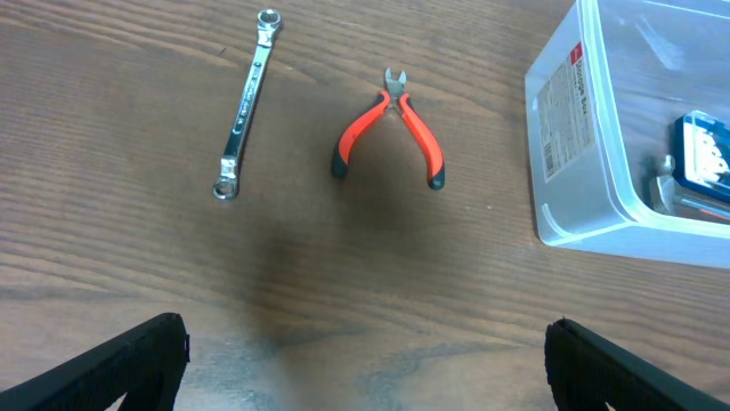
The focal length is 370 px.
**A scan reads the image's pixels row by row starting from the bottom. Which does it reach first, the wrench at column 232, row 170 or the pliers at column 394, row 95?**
the wrench

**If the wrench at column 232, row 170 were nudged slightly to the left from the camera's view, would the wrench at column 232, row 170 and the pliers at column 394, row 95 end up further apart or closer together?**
further apart

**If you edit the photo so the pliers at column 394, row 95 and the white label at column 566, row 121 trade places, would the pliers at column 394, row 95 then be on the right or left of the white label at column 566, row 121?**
right

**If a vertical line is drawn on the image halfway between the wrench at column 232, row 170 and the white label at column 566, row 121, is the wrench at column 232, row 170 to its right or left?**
left

